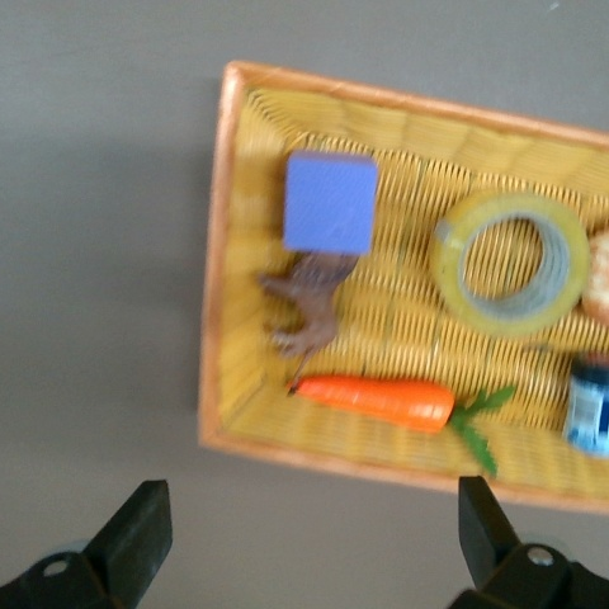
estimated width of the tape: 4.5 inches
